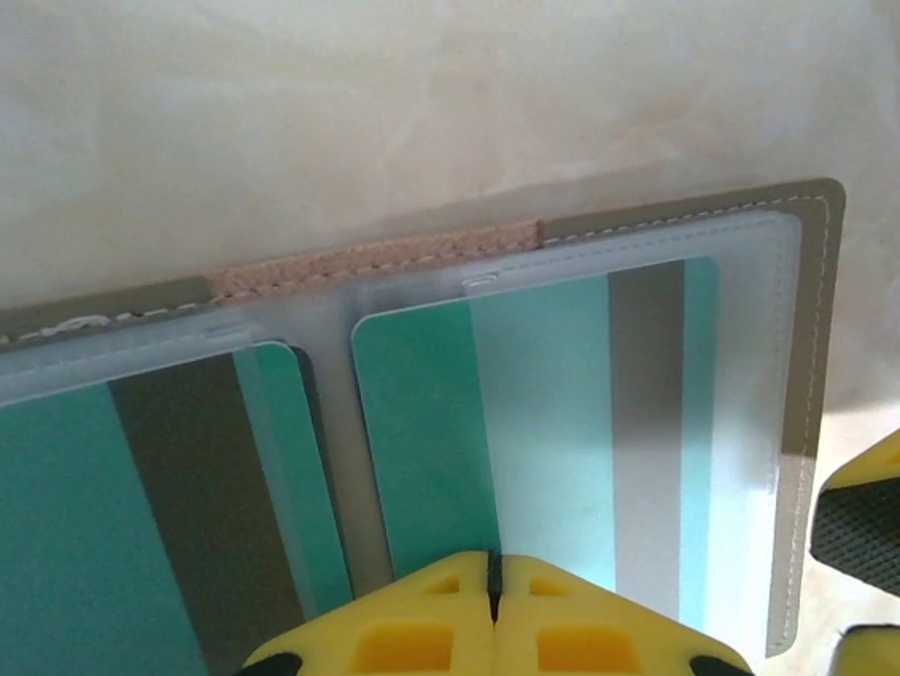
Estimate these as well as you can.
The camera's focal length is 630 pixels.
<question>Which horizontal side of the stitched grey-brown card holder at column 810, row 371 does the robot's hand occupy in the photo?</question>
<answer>left</answer>
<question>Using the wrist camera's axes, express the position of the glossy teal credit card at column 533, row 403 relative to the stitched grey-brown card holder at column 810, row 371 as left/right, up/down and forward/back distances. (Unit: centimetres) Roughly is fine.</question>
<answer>left by 6 cm; down by 0 cm; back by 4 cm</answer>
